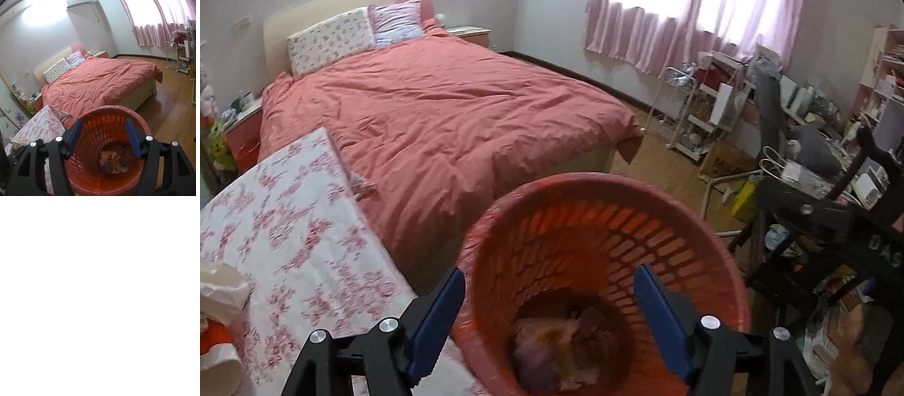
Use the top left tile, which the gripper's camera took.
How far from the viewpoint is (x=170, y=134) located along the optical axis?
2.173ft

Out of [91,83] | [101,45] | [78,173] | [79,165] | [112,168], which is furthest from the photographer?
[101,45]

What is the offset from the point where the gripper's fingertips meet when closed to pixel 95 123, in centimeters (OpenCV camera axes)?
(-2.1, 5.7, 21.2)

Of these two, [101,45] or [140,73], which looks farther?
[101,45]

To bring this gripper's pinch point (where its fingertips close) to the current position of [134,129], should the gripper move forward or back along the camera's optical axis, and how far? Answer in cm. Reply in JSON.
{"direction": "back", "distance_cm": 4.4}

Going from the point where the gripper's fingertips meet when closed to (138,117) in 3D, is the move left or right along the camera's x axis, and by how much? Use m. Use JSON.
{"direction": "right", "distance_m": 0.093}

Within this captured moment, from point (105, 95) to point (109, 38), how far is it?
105.80 inches

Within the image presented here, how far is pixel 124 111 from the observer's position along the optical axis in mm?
255

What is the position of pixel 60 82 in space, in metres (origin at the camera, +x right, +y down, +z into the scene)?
(-0.737, -0.298, 1.700)

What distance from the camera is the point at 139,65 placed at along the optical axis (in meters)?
0.933

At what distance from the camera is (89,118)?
326mm

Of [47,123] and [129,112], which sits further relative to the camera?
[47,123]

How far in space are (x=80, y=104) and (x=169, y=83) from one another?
135.2 cm

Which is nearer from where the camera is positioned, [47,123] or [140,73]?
[47,123]

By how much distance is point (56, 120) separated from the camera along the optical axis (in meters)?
0.469

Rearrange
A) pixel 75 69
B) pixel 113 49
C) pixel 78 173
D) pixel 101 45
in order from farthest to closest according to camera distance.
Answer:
1. pixel 113 49
2. pixel 101 45
3. pixel 75 69
4. pixel 78 173

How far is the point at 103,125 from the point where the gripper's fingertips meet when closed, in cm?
23.0

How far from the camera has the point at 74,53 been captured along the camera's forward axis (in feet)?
7.139

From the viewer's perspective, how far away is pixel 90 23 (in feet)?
6.922

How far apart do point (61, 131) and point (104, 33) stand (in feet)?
9.944

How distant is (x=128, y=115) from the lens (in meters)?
0.252

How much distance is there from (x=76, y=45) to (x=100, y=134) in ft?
8.027

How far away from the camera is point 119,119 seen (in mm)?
304

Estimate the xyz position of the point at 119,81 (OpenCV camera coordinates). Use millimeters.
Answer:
(195, -147, 816)

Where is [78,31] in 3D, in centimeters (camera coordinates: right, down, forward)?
(-58.2, -186.5, 207.0)

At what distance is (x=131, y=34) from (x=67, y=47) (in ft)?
5.722

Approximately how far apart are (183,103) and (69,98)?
55.91 inches
